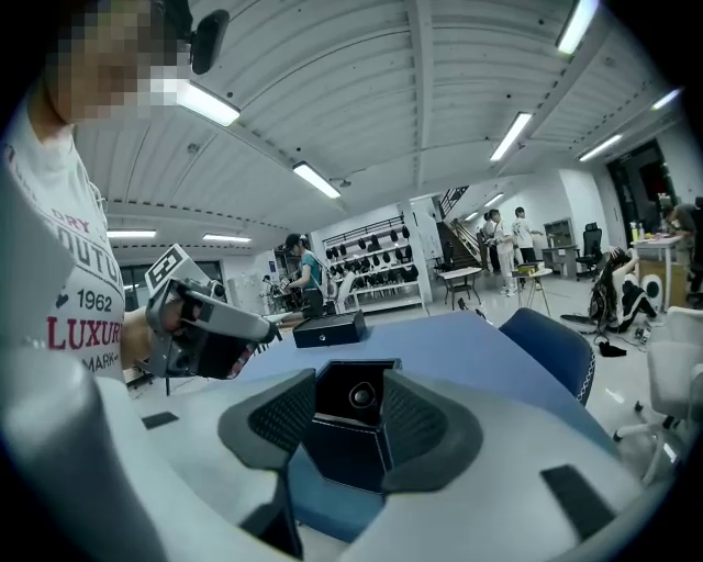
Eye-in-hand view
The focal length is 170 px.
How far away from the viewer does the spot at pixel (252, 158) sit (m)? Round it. 1.66m
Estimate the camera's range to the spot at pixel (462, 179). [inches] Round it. 119in
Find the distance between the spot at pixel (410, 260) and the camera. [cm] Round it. 340cm
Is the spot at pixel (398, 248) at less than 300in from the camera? yes
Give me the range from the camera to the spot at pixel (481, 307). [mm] 2481mm
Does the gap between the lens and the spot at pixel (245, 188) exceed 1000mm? yes
